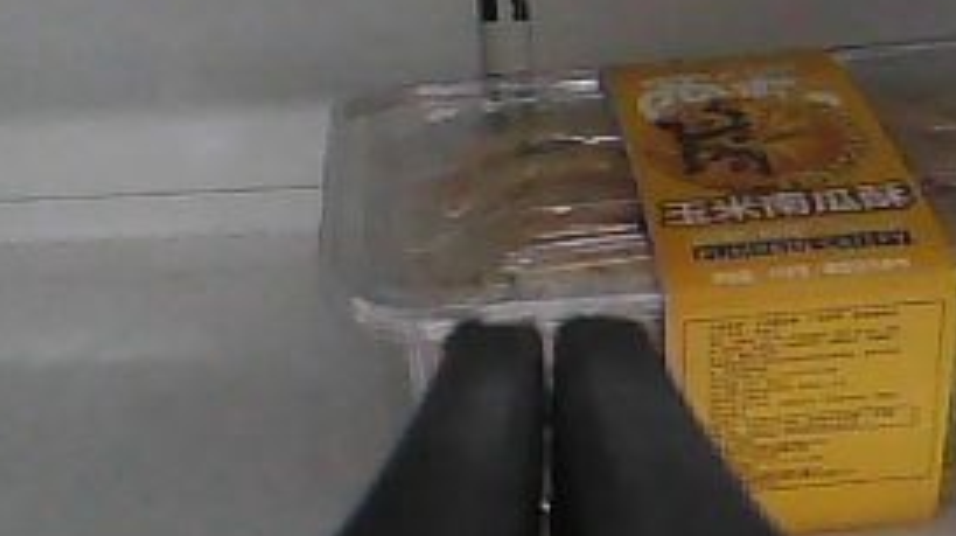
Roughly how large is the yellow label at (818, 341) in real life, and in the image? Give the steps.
True size ≈ 14.4 cm
Opposite edges: (756, 59), (859, 524)
Size in the image = √((859 − 756)² + (524 − 59)²) = 476 px
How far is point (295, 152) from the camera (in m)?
0.659
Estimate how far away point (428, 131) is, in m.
0.534
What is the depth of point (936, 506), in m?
0.473
